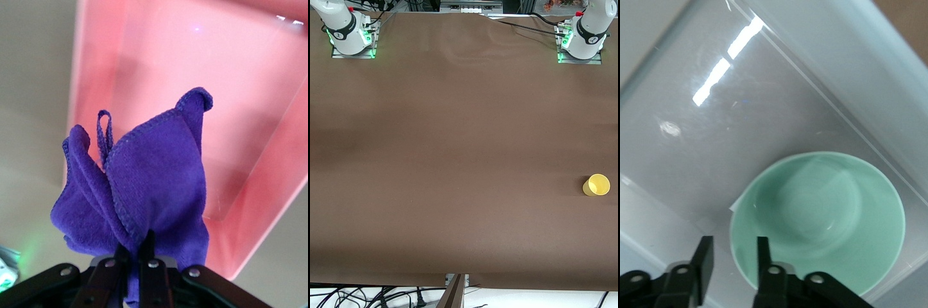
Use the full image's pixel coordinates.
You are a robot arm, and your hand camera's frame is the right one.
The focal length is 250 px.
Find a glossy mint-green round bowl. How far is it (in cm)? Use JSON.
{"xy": [825, 218], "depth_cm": 21.6}
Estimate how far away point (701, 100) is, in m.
0.190
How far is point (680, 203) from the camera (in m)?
0.215
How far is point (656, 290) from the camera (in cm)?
11.0
